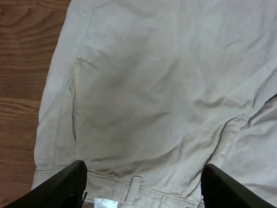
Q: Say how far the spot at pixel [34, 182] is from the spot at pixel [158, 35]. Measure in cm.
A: 28.4 centimetres
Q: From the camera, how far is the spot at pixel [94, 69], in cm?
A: 26.1 centimetres
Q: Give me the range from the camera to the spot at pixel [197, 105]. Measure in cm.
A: 26.7 centimetres
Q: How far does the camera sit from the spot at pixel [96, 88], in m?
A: 0.266 metres
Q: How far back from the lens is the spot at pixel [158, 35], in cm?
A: 25.2 centimetres
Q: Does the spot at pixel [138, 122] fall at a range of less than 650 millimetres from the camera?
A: yes
